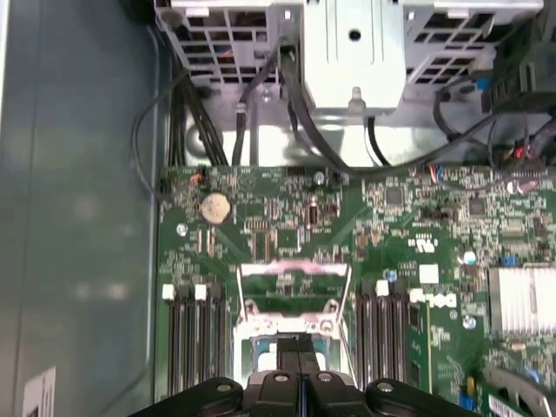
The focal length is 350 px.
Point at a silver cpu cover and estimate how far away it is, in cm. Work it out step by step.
Location: (522, 291)
Endpoints: (522, 268), (522, 334)
Size in the image = 334 - 268 = 66 px
True size ≈ 4.2 cm
Depth = focal length × true size / size in the image = 350 × 4.2 / 66 = 22.3 cm
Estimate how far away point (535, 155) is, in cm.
23.4
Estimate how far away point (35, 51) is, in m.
0.121
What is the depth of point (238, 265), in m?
0.233
